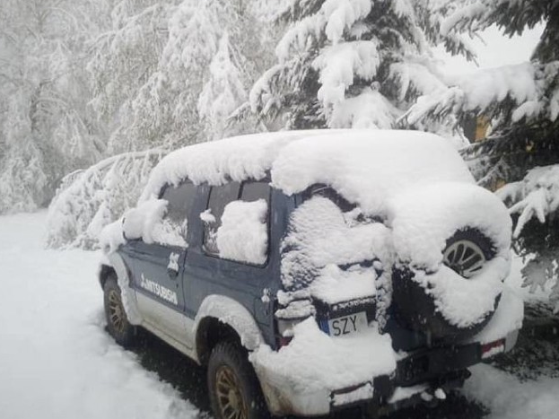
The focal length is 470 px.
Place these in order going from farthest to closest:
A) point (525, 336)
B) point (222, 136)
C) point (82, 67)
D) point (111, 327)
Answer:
point (82, 67) > point (222, 136) > point (111, 327) > point (525, 336)

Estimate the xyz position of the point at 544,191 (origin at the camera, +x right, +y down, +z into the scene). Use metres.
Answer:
(2.18, -0.15, 3.74)

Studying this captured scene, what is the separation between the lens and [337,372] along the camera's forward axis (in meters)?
2.66

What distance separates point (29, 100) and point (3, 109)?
2659 mm

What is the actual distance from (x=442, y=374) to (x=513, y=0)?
3.59 meters

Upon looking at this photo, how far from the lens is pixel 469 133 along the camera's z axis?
5.44 metres

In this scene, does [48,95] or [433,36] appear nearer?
[433,36]

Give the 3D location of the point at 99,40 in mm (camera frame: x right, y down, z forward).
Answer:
(-4216, -3963, 11114)

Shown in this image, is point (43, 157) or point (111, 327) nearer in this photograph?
point (111, 327)

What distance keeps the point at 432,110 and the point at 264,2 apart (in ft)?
28.0

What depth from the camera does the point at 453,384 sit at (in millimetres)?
3115

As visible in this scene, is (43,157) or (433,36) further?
(43,157)

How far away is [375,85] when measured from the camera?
7.39 metres

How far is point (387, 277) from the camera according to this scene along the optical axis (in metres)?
2.91

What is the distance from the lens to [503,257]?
3.04 metres

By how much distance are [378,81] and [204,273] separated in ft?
16.9

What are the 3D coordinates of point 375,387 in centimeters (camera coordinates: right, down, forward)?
(56, 104, 275)

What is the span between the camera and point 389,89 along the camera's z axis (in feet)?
25.0

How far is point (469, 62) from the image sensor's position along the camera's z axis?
824cm

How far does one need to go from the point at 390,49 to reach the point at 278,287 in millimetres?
5783

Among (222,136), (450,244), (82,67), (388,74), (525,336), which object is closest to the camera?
(450,244)

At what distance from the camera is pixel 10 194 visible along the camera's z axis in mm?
17782

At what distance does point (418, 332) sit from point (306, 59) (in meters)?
5.78
